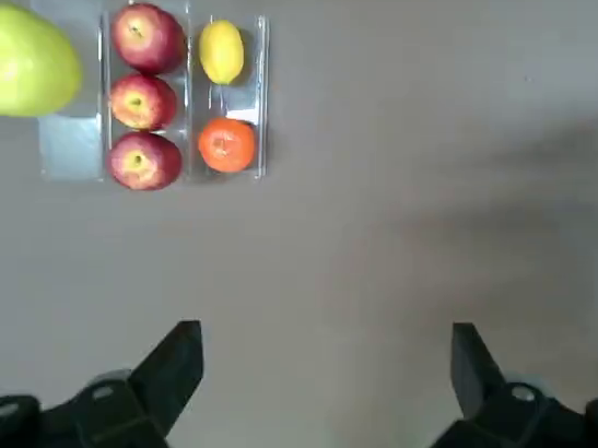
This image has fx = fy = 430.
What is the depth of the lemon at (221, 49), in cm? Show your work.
Physical size: about 8.1 cm
Edges: (221, 20), (221, 83)
Size in the image = 83 - 20 = 63 px
Distance = focal length * physical size / size in the image = 430 * 8.1 / 63 = 55.3 cm
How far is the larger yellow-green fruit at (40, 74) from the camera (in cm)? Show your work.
Physical size: about 10.0 cm
Edges: (40, 16), (40, 114)
Size in the image = 114 - 16 = 98 px
Distance = focal length * physical size / size in the image = 430 * 10.0 / 98 = 43.9 cm
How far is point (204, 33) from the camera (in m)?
0.56
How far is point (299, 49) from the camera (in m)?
0.63
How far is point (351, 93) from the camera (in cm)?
63.7
